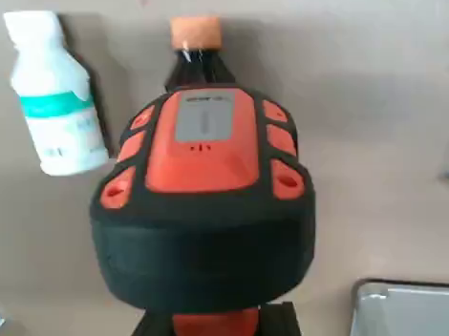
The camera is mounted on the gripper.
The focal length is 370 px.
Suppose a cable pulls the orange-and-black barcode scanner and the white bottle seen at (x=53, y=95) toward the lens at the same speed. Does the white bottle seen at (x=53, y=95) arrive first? No.
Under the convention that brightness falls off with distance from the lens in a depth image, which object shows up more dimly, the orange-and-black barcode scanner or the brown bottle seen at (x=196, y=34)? The brown bottle.
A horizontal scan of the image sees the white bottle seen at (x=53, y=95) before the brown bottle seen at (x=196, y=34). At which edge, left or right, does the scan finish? Right.
